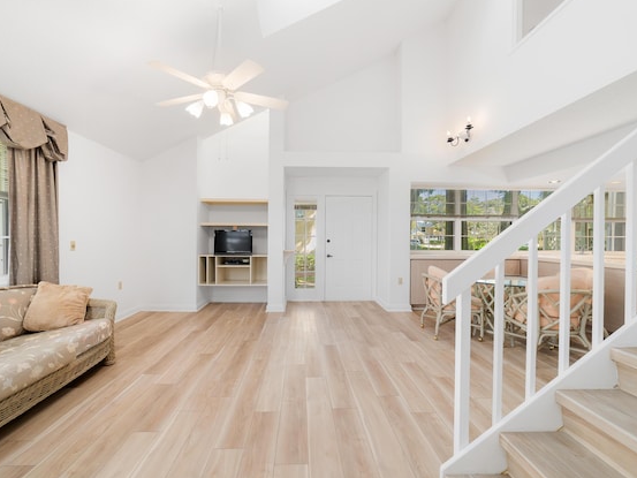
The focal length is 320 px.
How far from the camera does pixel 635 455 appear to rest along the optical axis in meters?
1.17

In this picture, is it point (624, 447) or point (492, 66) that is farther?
point (492, 66)

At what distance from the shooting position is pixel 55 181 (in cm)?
320

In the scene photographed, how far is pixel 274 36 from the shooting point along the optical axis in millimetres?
3529

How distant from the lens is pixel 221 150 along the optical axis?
549 centimetres

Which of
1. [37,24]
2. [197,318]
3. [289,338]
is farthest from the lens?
[197,318]

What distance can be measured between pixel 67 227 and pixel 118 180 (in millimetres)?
1125

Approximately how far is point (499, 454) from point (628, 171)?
1.40 metres

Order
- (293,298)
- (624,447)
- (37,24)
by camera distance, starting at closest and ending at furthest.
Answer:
(624,447) → (37,24) → (293,298)

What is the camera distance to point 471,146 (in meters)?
4.41

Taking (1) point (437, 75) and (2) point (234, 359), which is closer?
(2) point (234, 359)

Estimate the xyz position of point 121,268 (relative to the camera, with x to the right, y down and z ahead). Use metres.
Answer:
(-2.78, 0.42, 4.38)

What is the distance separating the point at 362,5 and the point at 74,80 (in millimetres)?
3274

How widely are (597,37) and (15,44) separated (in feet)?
14.7

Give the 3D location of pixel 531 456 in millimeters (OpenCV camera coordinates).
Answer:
(849, 870, 1304)

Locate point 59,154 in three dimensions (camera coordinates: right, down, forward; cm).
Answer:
(-266, -86, 315)

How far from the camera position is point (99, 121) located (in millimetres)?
3520

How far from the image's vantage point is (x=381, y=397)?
7.77 feet

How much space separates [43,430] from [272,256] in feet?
11.1

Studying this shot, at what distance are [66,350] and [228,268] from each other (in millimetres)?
3333

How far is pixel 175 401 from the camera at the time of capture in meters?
2.26

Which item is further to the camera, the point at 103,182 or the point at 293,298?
the point at 293,298

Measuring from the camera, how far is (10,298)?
2500 millimetres
